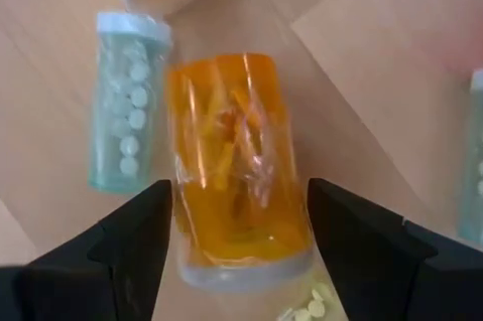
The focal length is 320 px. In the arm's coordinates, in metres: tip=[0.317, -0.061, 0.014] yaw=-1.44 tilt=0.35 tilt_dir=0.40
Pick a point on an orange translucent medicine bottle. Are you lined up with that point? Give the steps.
Orange translucent medicine bottle: pixel (241, 215)
Where the gripper would land: (247, 193)
Offset right in the picture ≈ -0.003 m
Offset up in the picture ≈ -0.005 m
Picture right, in the arm's axes = (cos(yaw), sin(yaw)) = (cos(-1.44), sin(-1.44)) = (0.130, -0.991)
Picture up, in the arm's axes = (-sin(yaw), cos(yaw)) = (0.991, 0.130)
Move = offset right × picture right + offset up × picture up = -0.003 × (0.130, -0.991) + (-0.005) × (0.991, 0.130) = (-0.005, 0.002) m
Target = tip + move = (0.317, -0.061) + (-0.005, 0.002) = (0.312, -0.059) m
Distance to move = √((-0.005)² + 0.002²) = 0.005 m
Lined up (within 0.02 m)? 0.005 < 0.02, so yes
